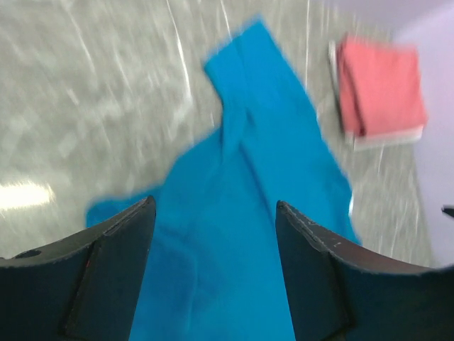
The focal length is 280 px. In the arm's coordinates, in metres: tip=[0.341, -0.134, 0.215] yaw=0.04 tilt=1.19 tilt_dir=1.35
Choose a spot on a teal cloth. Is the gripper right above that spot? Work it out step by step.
Teal cloth: at (213, 284)
Going straight down, the gripper lands at: (126, 220)
Gap right in the image ≈ 0.118 m
Gap up in the image ≈ -0.077 m
Image right, in the arm's axes = (cos(yaw), sin(yaw)) = (cos(0.04), sin(0.04)) = (0.999, 0.040)
Image up, in the arm's axes = (-sin(yaw), cos(yaw)) = (-0.040, 0.999)
Move = gap right × image right + gap up × image up = 0.118 × (0.999, 0.040) + (-0.077) × (-0.040, 0.999) = (0.121, -0.072) m
New position = tip + move = (0.341, -0.134) + (0.121, -0.072) = (0.462, -0.206) m
Length of the move = √(0.121² + (-0.072)²) = 0.141 m
Lined up (within 0.02 m)? 0.141 ≥ 0.02, so no
